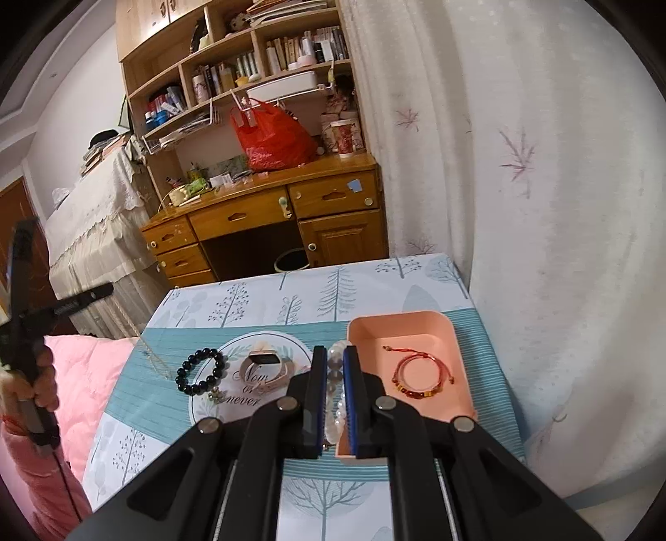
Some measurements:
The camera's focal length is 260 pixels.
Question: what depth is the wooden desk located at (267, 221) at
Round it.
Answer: 101 centimeters

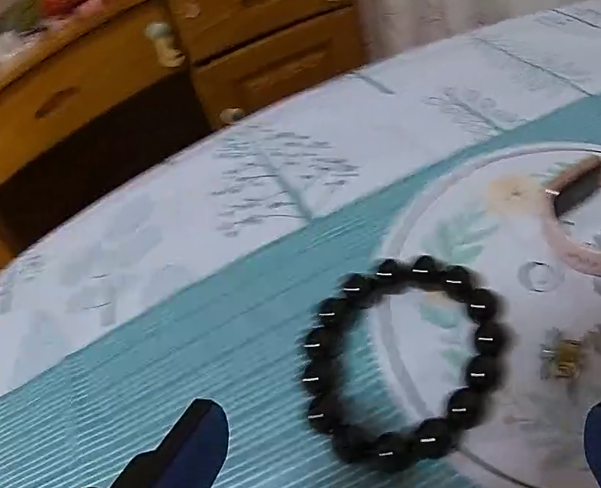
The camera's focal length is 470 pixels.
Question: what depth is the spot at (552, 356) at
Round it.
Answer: 16 centimeters

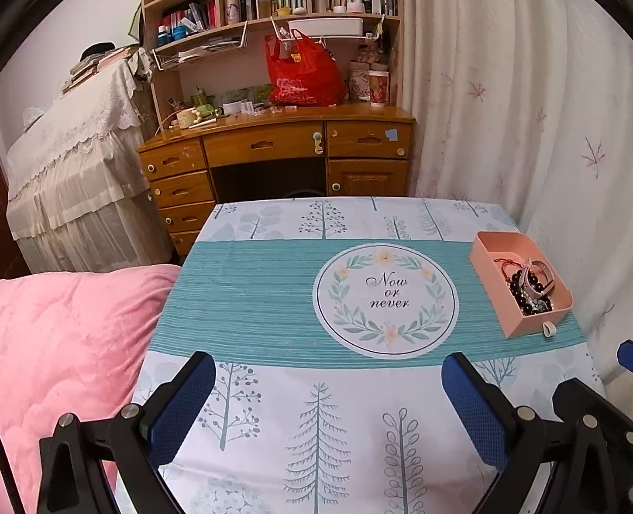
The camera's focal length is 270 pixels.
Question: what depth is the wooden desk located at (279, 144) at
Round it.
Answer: 98 centimeters

